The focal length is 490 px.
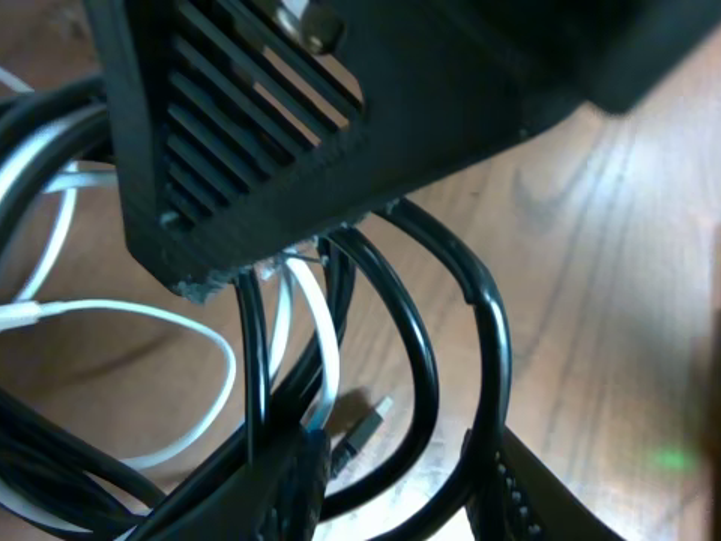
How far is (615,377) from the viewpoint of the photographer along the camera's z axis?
0.276 m

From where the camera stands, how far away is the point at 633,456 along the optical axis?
0.264m

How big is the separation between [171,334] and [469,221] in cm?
16.2

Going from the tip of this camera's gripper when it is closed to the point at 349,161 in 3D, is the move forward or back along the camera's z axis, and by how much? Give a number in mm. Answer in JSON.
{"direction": "back", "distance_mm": 41}

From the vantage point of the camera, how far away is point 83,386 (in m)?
0.179

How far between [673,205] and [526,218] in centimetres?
15.5

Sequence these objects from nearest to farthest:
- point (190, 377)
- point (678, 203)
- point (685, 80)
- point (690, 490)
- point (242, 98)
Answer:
1. point (242, 98)
2. point (190, 377)
3. point (690, 490)
4. point (678, 203)
5. point (685, 80)

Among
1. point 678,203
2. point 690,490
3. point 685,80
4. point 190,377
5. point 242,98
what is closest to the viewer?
point 242,98

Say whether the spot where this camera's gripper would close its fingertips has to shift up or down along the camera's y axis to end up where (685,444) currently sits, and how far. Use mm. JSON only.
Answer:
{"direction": "down", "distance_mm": 73}

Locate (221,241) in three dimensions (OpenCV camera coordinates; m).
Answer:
(-0.020, -0.004, 0.074)

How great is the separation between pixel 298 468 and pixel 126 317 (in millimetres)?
137

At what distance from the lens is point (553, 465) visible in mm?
242

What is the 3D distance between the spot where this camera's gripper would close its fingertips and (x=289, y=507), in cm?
2.7

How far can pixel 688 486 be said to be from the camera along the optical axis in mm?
273

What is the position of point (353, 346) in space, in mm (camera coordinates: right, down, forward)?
(-3, 34, 222)

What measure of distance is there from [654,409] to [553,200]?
0.465ft

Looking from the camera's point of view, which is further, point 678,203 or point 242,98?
point 678,203

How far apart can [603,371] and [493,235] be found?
0.339ft

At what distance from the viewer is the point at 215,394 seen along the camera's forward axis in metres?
0.194

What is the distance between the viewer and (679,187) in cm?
36.5

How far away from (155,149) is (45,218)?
14.9cm

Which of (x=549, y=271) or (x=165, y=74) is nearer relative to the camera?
(x=165, y=74)

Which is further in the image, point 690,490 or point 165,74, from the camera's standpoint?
point 690,490

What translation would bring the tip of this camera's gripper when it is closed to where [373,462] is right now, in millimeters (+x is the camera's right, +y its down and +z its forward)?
(-1, 48, 114)

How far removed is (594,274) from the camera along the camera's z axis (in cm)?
29.7

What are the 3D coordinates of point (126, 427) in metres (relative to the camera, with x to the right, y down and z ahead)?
(-0.083, 0.056, 0.180)

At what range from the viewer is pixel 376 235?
0.245 m
